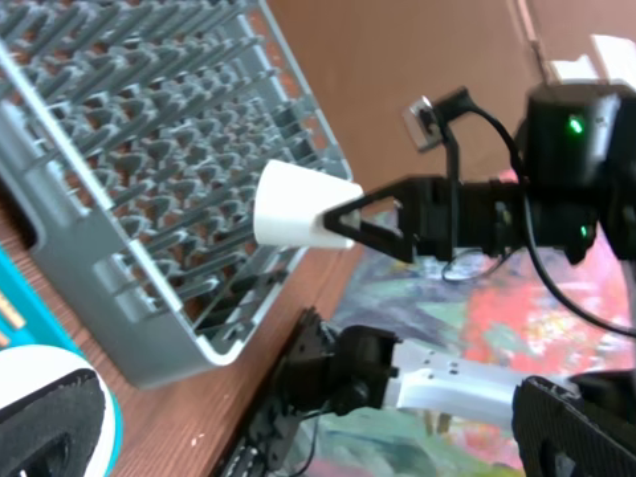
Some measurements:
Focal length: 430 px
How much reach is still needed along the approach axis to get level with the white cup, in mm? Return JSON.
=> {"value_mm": 265}
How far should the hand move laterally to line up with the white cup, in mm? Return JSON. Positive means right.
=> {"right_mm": -9}
